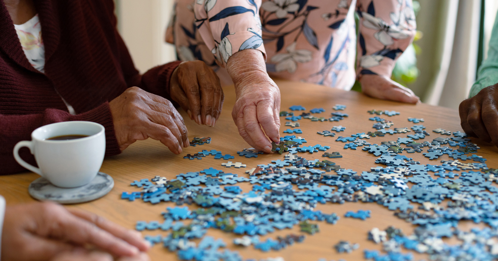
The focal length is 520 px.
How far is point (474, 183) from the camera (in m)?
0.69
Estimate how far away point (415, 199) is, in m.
0.65
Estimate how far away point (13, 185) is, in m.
0.68
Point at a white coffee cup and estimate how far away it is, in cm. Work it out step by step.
Position in the image: (65, 153)
Edge pixels: (14, 157), (104, 149)
Span in pixels = √((104 - 14)² + (157 - 149)²) = 90 px
Real span ≈ 11.1 cm
Depth = focal length · real span / span in pixels = 520 · 11.1 / 90 = 64.1 cm
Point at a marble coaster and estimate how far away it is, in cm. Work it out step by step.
Position in the image: (72, 194)
Edge pixels: (30, 194), (113, 186)
Span in pixels = √((113 - 30)² + (194 - 186)²) = 83 px
Real span ≈ 10.6 cm
Depth = focal length · real span / span in pixels = 520 · 10.6 / 83 = 66.4 cm
